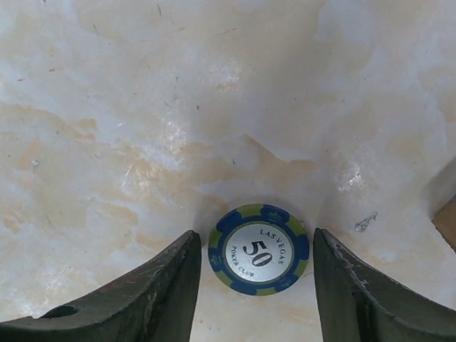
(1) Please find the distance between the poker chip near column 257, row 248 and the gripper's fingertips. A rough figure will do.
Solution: 6mm
